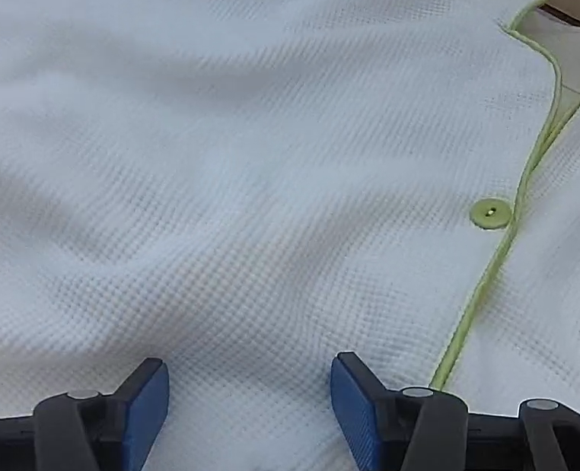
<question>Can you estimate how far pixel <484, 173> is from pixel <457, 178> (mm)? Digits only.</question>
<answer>12</answer>
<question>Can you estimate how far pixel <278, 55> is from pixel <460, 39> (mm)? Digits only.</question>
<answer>90</answer>
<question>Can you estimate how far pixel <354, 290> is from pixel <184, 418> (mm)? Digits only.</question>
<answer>63</answer>
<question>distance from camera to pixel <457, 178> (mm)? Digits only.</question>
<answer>201</answer>
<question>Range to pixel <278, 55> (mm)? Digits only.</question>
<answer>229</answer>
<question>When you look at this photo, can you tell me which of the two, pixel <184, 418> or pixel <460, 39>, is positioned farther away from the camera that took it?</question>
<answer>pixel <460, 39></answer>
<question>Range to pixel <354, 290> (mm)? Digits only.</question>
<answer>169</answer>
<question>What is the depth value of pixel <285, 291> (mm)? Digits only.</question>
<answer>160</answer>
